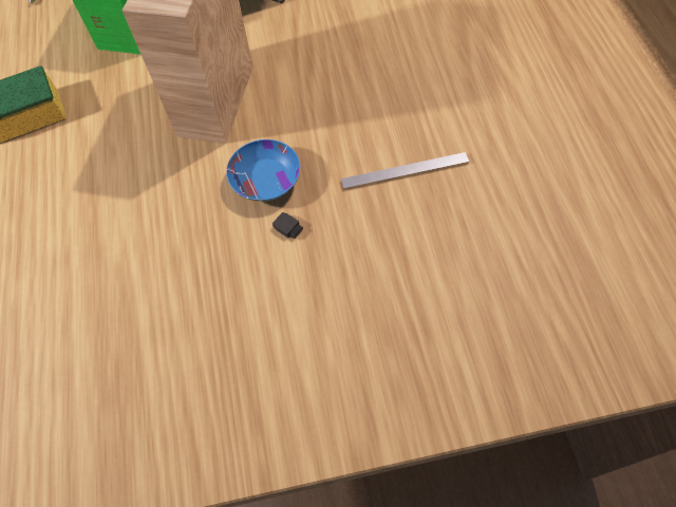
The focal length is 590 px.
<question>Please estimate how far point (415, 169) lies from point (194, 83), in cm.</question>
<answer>25.2cm</answer>
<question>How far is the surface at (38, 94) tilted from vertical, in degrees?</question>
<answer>88°</answer>
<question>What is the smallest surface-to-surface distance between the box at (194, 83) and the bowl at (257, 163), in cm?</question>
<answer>3.2cm</answer>
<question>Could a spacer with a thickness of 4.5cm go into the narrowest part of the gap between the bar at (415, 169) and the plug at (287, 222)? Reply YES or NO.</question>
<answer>YES</answer>
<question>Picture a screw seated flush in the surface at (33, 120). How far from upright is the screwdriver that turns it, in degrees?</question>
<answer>90°</answer>
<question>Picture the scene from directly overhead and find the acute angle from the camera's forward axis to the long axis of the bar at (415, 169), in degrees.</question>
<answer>81°</answer>
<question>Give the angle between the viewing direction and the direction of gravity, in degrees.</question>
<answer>28°</answer>
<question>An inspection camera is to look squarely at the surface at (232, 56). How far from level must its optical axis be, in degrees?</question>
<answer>0°</answer>
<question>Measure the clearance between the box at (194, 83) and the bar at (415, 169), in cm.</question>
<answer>14.5cm</answer>
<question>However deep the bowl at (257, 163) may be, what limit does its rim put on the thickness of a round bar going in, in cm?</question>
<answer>7.9cm</answer>
